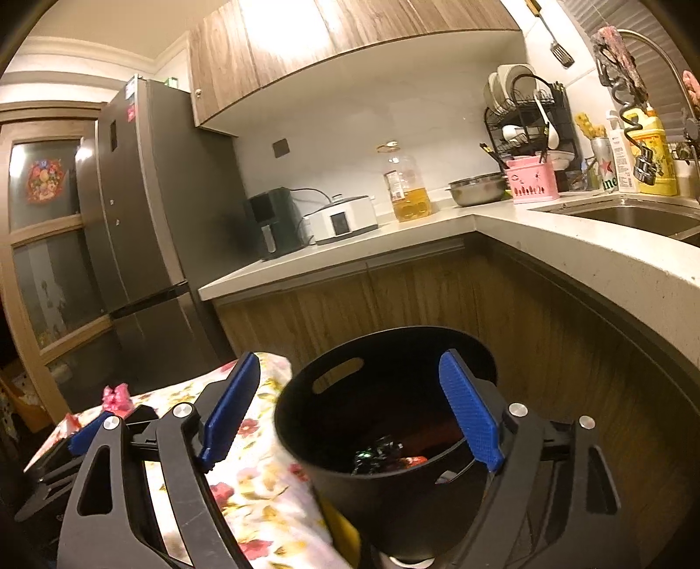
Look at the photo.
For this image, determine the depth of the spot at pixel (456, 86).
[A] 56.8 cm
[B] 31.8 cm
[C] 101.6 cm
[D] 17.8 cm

C

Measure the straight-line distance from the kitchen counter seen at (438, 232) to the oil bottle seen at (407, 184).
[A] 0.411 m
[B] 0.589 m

A

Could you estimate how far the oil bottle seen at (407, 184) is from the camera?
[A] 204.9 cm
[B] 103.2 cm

B

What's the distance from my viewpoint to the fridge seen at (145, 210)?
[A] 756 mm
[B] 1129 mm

A

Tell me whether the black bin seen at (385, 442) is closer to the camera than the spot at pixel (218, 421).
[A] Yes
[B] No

B

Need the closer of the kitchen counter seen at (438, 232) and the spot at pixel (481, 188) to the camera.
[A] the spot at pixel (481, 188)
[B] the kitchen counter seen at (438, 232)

B

